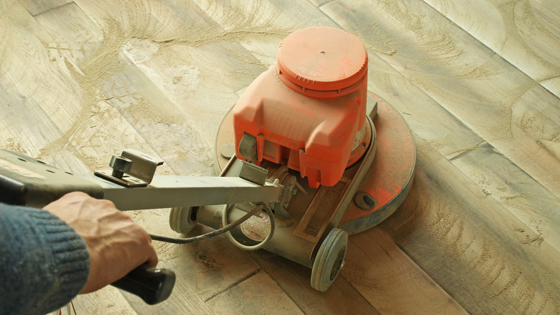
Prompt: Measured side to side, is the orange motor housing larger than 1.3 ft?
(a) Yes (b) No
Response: (b) No

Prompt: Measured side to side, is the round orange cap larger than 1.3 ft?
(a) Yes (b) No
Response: (b) No

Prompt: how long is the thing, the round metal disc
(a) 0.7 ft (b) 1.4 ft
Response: (b) 1.4 ft

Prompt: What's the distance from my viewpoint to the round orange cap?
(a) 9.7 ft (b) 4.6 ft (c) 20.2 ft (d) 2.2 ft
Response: (b) 4.6 ft

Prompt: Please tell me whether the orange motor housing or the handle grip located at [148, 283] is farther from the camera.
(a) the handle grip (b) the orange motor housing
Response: (b) the orange motor housing

